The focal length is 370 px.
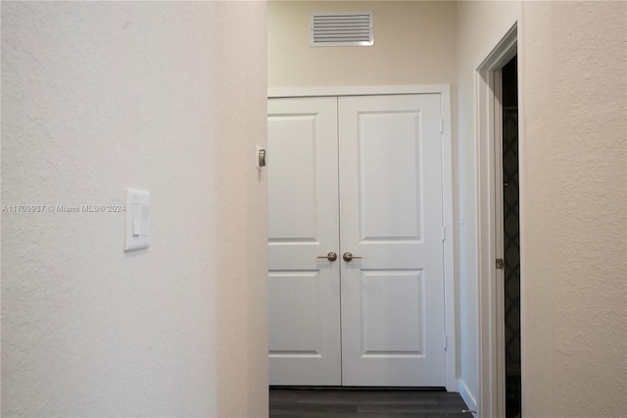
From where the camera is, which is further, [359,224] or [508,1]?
[359,224]

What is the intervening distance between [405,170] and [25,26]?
2398 mm

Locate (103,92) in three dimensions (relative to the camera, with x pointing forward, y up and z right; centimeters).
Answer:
(53, 17, -30)

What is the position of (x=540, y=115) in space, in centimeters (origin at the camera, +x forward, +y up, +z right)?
(134, 34, 82)

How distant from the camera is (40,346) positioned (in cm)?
41

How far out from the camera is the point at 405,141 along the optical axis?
2.60 metres

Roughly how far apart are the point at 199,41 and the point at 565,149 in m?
1.14

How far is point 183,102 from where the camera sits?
2.71 ft

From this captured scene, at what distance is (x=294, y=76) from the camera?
2.64m

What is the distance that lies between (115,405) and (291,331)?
2.13 metres

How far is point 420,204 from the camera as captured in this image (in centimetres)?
259

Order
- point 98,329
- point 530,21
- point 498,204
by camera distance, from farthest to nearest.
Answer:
point 498,204, point 530,21, point 98,329

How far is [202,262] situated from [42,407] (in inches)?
20.9

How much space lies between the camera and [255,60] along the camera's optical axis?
1521 millimetres

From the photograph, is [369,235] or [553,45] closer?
[553,45]

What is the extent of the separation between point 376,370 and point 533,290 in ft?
4.88

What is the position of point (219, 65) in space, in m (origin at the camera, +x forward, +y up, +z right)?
(1.07, 0.41, -0.27)

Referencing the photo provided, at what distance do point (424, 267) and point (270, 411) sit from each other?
1379 mm

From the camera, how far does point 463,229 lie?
2.42 m

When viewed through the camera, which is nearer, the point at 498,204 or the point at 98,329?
the point at 98,329

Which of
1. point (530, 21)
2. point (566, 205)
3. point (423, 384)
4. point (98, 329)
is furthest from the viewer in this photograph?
point (423, 384)

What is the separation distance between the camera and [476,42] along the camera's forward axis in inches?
84.2

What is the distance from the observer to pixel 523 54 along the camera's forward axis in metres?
1.47
